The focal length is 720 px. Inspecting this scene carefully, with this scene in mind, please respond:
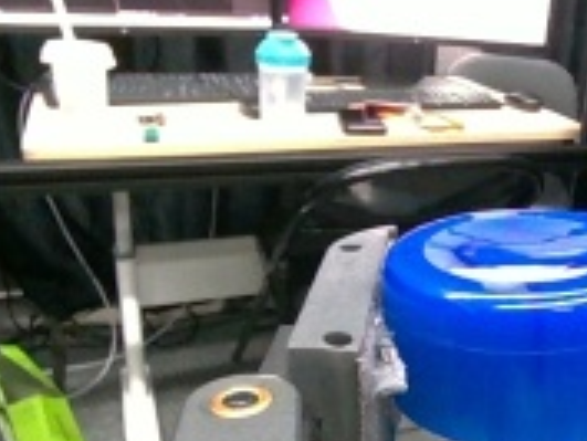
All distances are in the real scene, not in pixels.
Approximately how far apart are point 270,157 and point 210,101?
0.403 m

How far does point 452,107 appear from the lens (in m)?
1.426

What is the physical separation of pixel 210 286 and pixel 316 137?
0.618m

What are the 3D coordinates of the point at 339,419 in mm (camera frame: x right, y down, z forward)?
(5, 22, 79)

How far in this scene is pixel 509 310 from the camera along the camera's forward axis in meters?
0.075

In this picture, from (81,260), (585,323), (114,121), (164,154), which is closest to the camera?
(585,323)

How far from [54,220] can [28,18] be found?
65.0 centimetres

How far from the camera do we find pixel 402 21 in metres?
1.556

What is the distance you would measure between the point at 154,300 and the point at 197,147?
0.649 meters

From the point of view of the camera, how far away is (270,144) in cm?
116.7

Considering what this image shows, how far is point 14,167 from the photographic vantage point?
38.84 inches

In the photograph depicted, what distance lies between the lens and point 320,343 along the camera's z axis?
8.0cm

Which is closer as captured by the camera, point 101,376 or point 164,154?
point 164,154

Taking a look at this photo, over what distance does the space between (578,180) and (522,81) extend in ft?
2.433

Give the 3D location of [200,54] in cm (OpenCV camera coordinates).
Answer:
(-20.8, -39.5, 182.1)

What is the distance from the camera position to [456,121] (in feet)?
4.384

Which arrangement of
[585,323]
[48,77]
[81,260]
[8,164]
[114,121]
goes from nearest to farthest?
[585,323]
[8,164]
[114,121]
[48,77]
[81,260]

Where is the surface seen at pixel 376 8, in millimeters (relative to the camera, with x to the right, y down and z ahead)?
(181, -451, 1547)

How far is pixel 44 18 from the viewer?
56.18 inches

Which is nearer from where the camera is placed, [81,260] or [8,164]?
[8,164]

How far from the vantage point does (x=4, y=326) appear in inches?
81.45

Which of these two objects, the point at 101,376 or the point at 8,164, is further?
the point at 101,376

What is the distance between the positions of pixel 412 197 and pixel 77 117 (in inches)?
22.10
